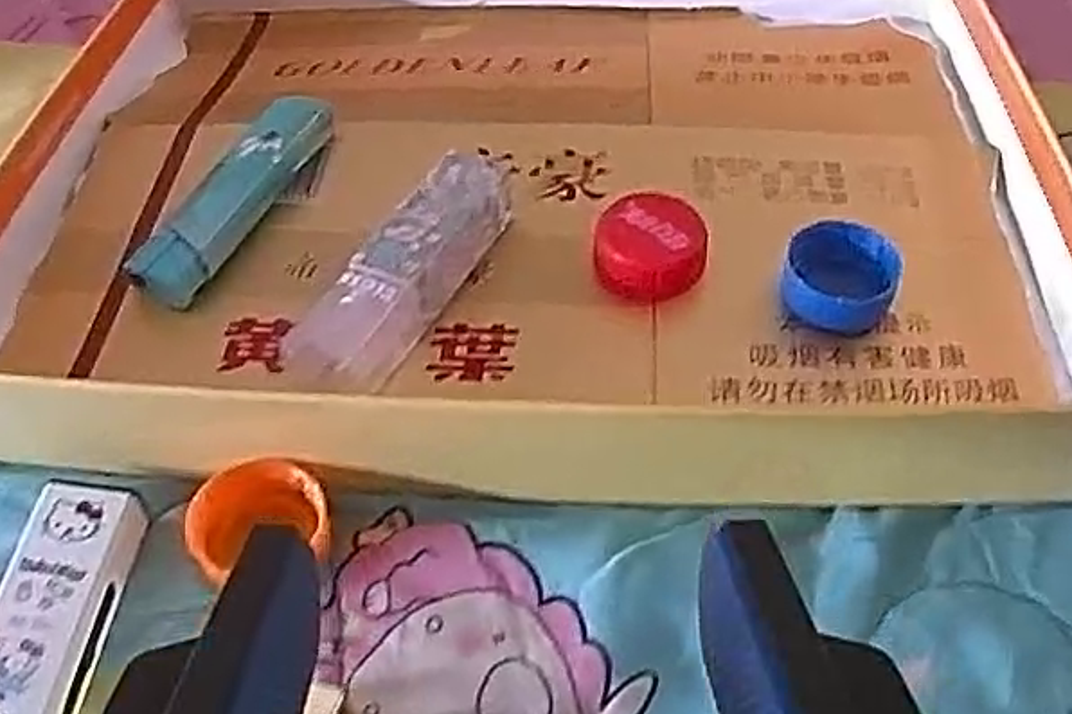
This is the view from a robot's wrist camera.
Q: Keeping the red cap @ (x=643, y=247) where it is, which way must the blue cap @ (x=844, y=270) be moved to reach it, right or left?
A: left
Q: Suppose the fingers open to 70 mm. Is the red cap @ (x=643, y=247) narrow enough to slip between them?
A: yes
